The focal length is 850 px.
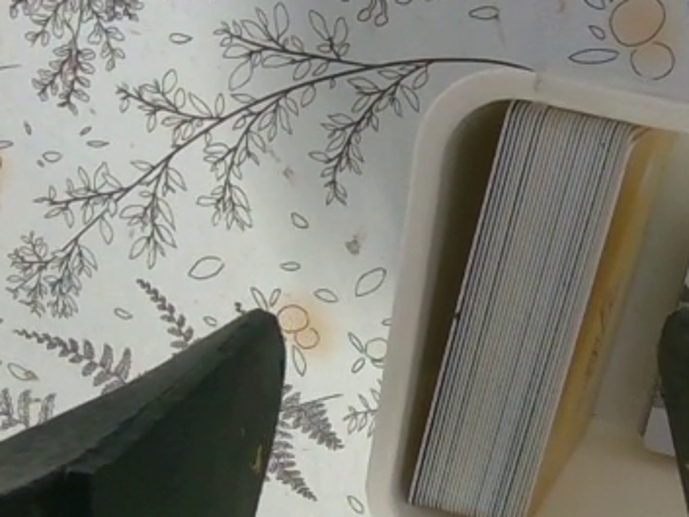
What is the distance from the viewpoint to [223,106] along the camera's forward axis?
21.9 cm

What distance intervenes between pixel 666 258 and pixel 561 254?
0.183ft

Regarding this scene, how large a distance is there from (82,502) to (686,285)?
0.454 feet

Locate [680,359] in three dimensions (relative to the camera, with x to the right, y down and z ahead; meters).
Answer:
(0.054, 0.017, 0.131)

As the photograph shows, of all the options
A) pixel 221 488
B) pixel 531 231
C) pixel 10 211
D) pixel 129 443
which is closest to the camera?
pixel 129 443

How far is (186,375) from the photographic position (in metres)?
0.113

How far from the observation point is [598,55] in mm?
189

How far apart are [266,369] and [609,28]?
0.111m

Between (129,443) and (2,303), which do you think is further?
(2,303)

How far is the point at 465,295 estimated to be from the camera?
155mm

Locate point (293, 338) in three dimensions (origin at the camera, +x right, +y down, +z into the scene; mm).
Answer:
(-13, 21, 233)

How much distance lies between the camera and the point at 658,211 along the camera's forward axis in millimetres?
190

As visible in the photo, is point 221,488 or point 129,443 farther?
point 221,488

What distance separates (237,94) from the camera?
0.217 m

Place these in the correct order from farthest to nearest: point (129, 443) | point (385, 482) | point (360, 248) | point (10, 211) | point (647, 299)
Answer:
1. point (10, 211)
2. point (360, 248)
3. point (647, 299)
4. point (385, 482)
5. point (129, 443)

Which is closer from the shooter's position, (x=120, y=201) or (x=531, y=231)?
(x=531, y=231)

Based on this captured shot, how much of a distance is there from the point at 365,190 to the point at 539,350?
0.076 meters

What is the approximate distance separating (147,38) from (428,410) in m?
0.120

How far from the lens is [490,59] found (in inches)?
7.74

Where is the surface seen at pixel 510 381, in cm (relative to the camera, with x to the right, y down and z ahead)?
(3.2, 2.3, 15.8)

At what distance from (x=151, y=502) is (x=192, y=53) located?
14.4 centimetres

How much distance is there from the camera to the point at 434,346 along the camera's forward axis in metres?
0.166

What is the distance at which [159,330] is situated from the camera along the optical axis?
244 millimetres
